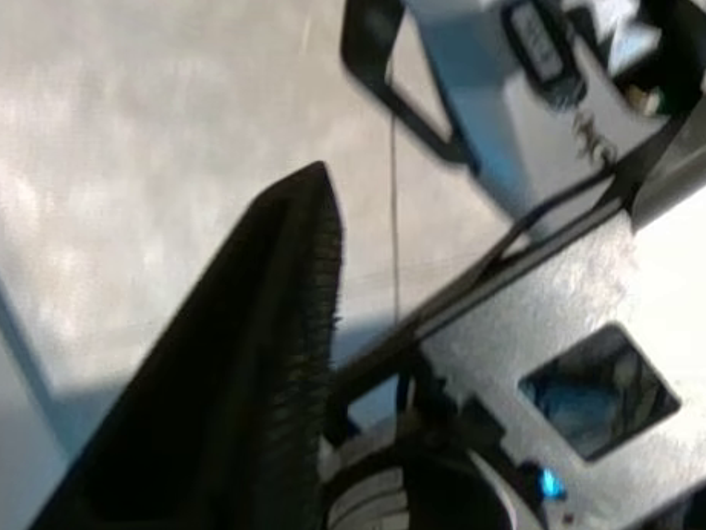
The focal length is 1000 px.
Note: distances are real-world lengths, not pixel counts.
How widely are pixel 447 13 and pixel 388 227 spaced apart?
0.46 m

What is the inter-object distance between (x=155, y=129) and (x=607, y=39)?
0.44 metres

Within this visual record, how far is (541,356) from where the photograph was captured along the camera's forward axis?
0.42m

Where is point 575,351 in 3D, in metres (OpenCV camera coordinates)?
(0.093, 0.037, 0.411)

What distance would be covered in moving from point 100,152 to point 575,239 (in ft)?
2.05

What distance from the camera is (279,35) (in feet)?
2.85

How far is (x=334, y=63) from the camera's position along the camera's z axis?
0.90 metres

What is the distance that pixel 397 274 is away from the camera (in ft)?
3.62

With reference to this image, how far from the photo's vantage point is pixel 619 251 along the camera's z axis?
0.39 m

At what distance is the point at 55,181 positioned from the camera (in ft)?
3.11

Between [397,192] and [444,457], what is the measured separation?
24.00 inches

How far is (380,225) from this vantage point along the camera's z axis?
41.13 inches

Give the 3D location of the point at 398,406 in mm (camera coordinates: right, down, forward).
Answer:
(21, 62, 439)

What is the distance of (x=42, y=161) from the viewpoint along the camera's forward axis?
0.93 m

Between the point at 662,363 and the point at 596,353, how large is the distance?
2.9 cm

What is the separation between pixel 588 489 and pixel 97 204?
0.64 metres

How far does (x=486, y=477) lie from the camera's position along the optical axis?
0.43 meters

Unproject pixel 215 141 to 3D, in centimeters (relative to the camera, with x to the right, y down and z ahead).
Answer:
(-11.7, -11.1, 94.0)
